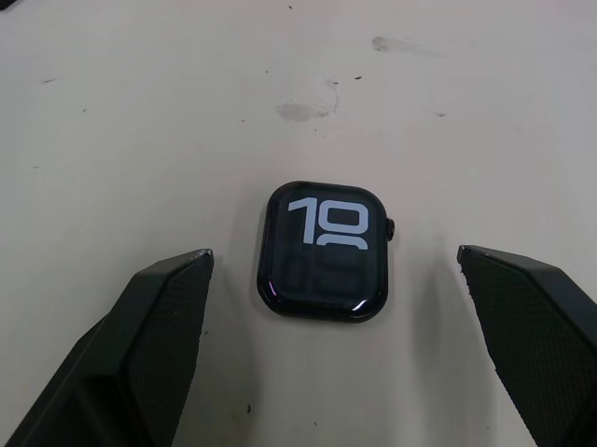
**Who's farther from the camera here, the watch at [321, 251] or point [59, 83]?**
Farther: point [59, 83]

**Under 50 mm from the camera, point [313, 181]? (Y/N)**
N

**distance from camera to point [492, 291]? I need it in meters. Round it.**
It's roughly 0.09 m from the lens.

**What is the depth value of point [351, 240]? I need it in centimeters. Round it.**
It's 10 cm away.

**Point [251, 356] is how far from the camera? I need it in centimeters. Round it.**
About 9 cm from the camera.

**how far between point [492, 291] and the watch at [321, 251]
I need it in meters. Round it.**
Straight line: 0.04 m.

